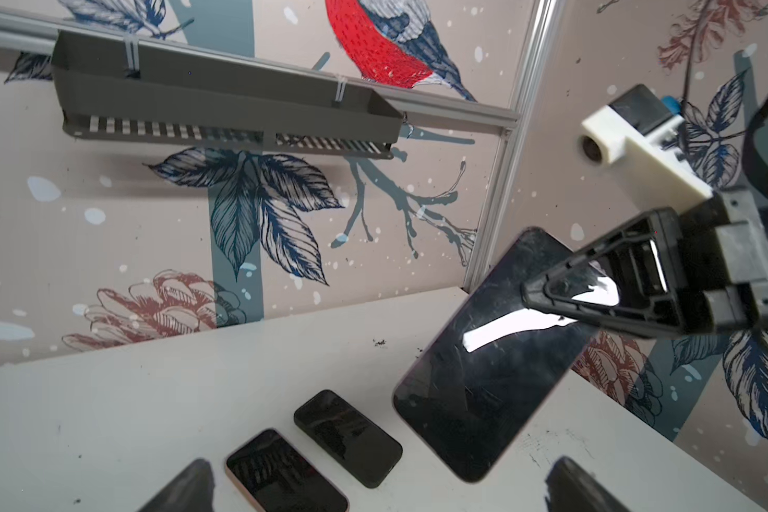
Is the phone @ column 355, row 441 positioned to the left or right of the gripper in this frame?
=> Left
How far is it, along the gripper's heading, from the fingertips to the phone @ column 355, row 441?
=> Approximately 10.6 in
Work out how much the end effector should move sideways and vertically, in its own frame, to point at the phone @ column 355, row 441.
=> Left 1.1 in, down 12.4 in
